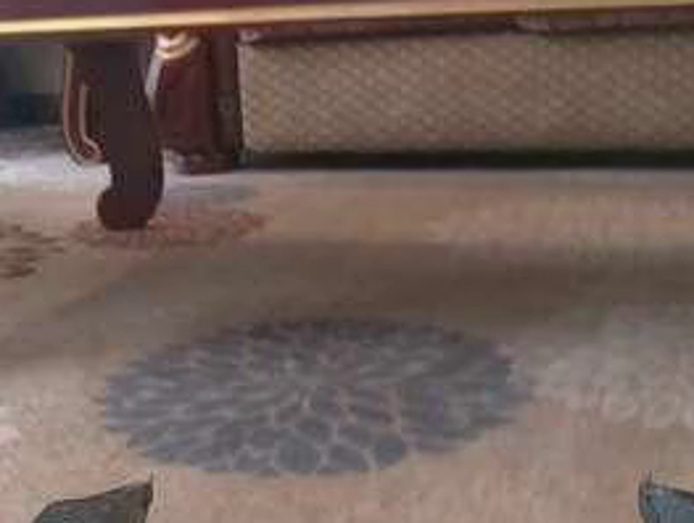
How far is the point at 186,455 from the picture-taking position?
0.767 metres

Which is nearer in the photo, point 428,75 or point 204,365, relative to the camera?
point 204,365

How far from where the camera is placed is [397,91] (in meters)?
1.899

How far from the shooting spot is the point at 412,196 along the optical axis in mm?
1718

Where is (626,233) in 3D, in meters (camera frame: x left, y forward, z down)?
(-0.374, 1.385, -0.037)

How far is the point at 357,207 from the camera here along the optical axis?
64.60 inches

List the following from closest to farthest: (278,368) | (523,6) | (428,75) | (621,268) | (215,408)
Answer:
(523,6) < (215,408) < (278,368) < (621,268) < (428,75)

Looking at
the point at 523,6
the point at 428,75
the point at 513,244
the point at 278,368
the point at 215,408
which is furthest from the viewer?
the point at 428,75

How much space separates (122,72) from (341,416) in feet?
2.810

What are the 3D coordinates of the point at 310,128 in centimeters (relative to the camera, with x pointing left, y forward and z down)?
(7.1, 196.5, -25.3)

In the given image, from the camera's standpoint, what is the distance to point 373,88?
1909 millimetres

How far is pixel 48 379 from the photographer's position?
0.943m

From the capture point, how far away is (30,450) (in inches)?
31.14

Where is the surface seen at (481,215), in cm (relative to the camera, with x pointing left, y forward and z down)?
(-20.0, 154.8, -6.9)

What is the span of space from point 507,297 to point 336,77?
35.75 inches

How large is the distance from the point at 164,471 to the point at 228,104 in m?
1.347

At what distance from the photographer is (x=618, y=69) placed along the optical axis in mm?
1783

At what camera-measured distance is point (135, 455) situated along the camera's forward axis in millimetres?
771

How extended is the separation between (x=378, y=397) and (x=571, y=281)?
1.317 ft

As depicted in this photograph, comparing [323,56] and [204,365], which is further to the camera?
[323,56]

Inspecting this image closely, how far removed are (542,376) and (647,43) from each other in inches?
41.06

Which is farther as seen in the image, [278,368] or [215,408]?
[278,368]

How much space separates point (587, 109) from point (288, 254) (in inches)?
28.51
